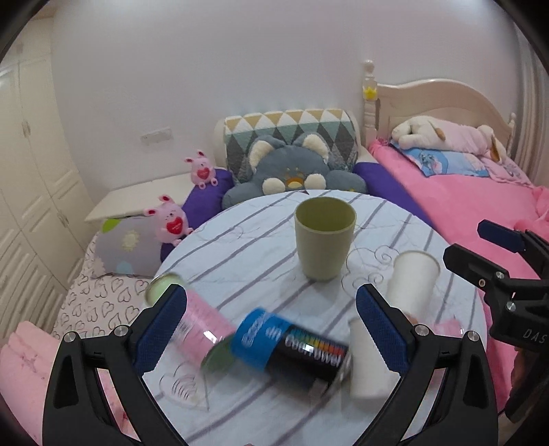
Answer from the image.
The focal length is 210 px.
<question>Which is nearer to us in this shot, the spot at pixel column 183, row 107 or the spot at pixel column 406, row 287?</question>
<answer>The spot at pixel column 406, row 287</answer>
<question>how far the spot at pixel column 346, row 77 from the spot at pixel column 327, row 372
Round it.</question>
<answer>124 centimetres</answer>
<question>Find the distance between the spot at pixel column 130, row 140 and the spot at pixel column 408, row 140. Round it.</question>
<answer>169 centimetres</answer>
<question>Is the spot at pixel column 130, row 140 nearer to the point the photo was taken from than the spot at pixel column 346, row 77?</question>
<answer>No</answer>
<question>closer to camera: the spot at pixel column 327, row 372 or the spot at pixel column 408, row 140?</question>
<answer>The spot at pixel column 327, row 372</answer>
